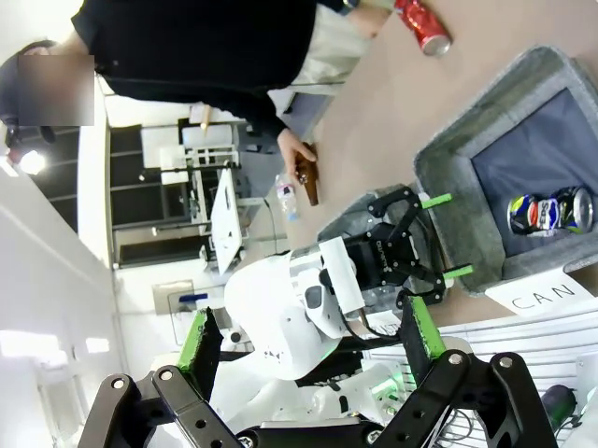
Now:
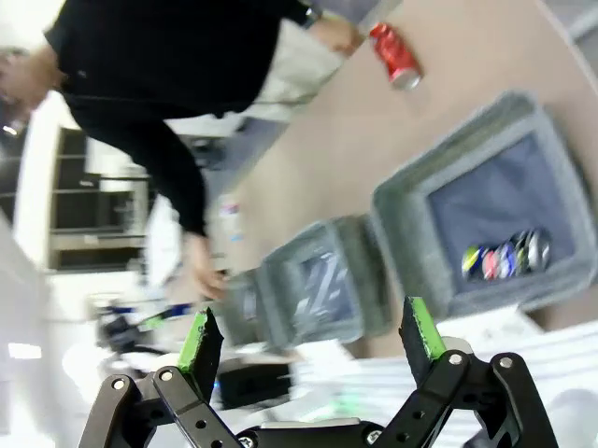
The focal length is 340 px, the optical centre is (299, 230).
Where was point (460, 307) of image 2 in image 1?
[512, 270]
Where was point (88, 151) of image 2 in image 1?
[144, 146]
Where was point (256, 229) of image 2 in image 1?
[313, 206]
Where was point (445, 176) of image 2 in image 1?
[486, 138]
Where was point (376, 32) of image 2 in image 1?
[401, 1]
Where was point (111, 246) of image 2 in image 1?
[180, 236]
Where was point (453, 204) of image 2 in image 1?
[497, 166]
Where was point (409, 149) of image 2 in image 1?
[450, 114]
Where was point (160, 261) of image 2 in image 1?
[224, 247]
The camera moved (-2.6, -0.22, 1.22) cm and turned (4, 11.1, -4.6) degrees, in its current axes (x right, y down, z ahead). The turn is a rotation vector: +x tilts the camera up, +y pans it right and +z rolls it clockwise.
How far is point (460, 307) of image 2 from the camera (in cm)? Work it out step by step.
In image 1: (512, 270)
Lens distortion: too large to triangulate
Depth by eye ≈ 45.6 cm
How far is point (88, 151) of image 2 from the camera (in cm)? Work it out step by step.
In image 1: (144, 146)
Lens distortion: too large to triangulate
Depth by eye ≈ 527.5 cm
